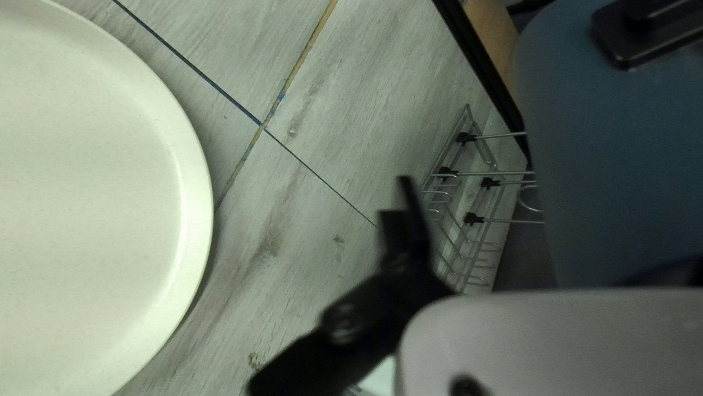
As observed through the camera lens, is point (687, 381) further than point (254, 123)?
No

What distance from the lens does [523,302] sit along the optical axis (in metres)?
0.083

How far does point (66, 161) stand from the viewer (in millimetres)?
262

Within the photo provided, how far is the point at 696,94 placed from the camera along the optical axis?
133 mm

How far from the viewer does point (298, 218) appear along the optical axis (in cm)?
39.4

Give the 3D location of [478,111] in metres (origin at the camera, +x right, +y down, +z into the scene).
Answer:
(0.188, -0.128, 0.631)

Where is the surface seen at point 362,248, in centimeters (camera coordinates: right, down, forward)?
(1.2, 5.4, 45.1)

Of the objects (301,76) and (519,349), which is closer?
(519,349)

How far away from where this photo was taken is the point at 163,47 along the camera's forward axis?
30.7 cm

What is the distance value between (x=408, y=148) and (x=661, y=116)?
383mm

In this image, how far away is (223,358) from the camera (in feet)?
1.110

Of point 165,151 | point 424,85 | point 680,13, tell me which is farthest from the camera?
point 424,85

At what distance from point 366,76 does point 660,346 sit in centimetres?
41.8

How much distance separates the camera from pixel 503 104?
26.13 inches

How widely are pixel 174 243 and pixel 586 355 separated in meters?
0.289

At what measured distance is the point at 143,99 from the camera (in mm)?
287
